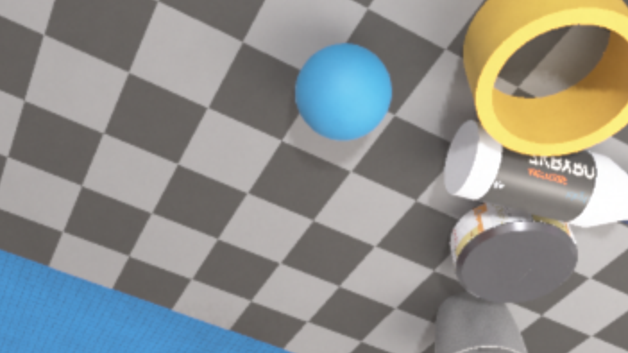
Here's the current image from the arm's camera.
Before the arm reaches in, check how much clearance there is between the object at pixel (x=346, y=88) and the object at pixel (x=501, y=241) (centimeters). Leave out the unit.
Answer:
12.1
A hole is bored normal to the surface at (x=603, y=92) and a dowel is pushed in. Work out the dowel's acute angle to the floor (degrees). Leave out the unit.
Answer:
0
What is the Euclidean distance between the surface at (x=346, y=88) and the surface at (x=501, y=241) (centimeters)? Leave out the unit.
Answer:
17.3
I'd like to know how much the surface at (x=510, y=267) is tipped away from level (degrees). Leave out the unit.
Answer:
0
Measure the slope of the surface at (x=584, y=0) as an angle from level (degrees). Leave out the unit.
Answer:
88
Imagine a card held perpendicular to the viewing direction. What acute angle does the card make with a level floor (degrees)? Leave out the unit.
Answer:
40
